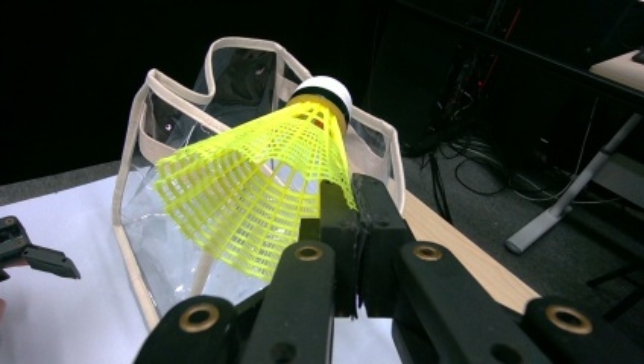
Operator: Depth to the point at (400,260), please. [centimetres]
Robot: 7.1 centimetres
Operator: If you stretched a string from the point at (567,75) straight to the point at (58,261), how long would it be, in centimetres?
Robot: 105.2 centimetres
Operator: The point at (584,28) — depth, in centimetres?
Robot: 118.7 centimetres
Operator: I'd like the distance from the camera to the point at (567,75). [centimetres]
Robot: 82.2 centimetres
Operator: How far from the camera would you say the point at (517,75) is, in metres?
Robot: 1.596 metres
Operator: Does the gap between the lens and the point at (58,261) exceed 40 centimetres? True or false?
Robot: false
